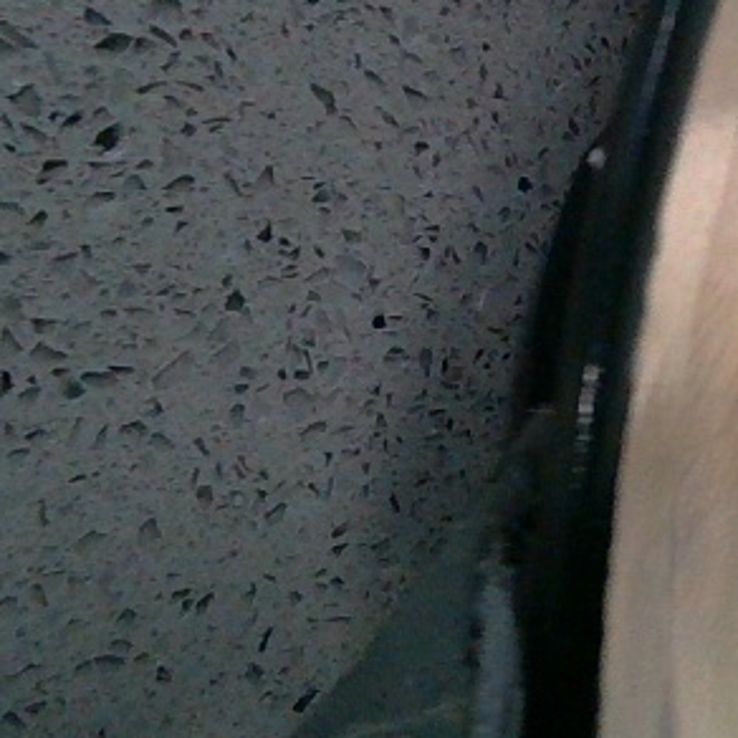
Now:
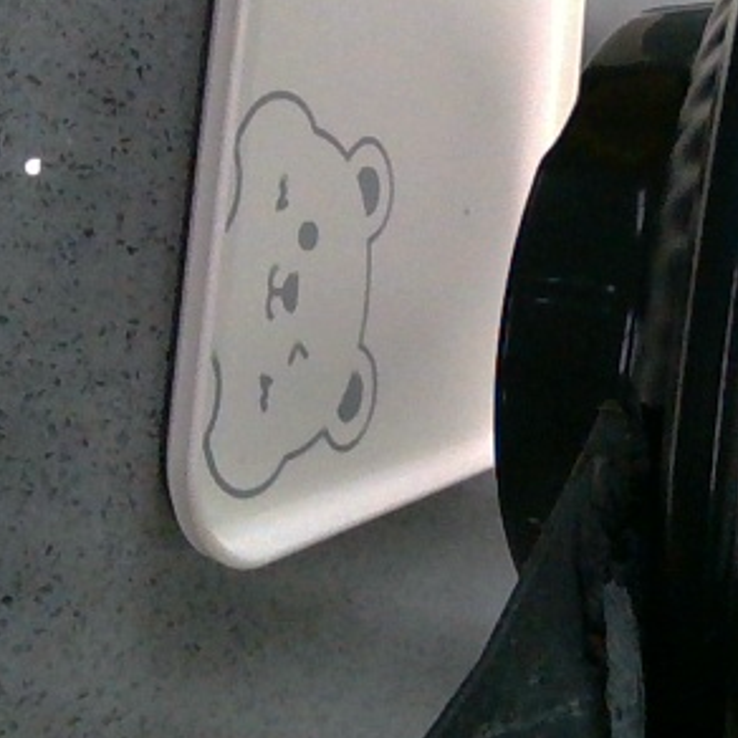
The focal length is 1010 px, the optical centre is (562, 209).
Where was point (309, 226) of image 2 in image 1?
out of view
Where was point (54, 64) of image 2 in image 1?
out of view
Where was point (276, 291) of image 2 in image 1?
out of view
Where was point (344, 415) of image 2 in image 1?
out of view
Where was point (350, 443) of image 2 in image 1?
out of view
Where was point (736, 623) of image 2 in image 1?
on the gripper
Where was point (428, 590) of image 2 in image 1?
out of view
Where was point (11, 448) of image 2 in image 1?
out of view
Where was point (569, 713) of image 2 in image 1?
on the gripper
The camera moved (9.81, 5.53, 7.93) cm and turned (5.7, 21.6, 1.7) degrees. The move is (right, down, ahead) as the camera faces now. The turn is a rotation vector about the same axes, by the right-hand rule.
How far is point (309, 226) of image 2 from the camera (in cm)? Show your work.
Same point in image 1: out of view, so can't triangulate
Depth ≈ 30.0 cm
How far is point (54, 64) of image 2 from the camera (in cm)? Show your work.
Same point in image 1: out of view, so can't triangulate
Depth ≈ 20.9 cm
